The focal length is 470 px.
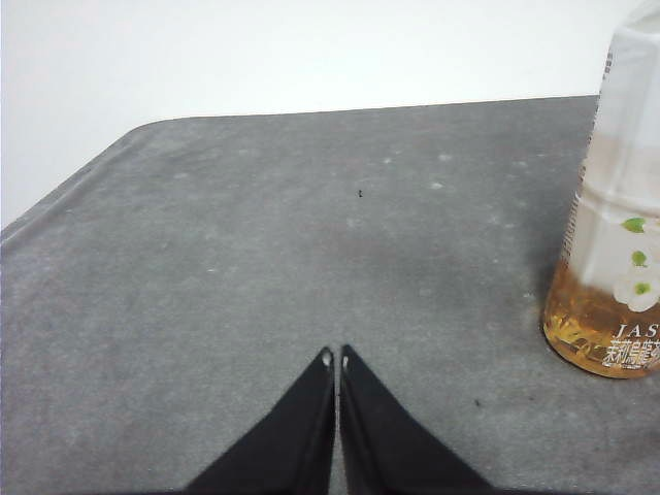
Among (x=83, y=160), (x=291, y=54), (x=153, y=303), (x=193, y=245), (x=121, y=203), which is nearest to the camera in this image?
(x=153, y=303)

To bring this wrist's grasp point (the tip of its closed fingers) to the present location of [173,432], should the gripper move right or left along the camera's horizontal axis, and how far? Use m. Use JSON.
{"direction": "left", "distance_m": 0.087}

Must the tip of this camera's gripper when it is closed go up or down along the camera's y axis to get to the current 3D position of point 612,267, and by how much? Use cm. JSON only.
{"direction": "up", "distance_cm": 2.0}

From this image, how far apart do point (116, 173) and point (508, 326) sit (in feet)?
1.55

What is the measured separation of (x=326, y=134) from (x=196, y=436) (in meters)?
0.45

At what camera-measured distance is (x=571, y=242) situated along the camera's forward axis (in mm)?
243

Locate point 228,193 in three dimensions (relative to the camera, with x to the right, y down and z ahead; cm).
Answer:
(-11.4, -5.7, 48.7)

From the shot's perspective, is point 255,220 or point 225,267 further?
point 255,220

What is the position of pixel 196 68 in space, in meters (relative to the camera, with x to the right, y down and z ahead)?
(-0.201, -0.257, 0.671)

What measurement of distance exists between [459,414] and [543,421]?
0.04 metres

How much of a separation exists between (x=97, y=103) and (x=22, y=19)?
140 millimetres

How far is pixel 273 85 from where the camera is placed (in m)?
0.68

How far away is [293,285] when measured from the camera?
0.35 meters

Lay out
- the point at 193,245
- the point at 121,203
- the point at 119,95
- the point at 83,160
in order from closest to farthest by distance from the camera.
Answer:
the point at 193,245 → the point at 121,203 → the point at 119,95 → the point at 83,160

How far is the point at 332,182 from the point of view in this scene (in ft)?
1.61

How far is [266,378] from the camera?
27.4 centimetres

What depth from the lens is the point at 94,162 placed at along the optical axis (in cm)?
59.7

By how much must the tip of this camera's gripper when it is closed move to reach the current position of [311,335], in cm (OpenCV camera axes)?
(-1.7, 2.7, 17.7)

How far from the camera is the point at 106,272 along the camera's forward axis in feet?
1.25

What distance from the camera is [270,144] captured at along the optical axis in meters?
0.60

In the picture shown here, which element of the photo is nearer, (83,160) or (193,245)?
(193,245)

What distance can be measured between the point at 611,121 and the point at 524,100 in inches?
20.18

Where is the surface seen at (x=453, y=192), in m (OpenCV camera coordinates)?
(0.111, -0.054, 0.450)

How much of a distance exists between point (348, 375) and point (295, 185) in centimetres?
40.2

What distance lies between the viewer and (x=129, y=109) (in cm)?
70.9

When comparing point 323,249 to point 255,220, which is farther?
point 255,220

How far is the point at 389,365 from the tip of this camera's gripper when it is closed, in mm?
159
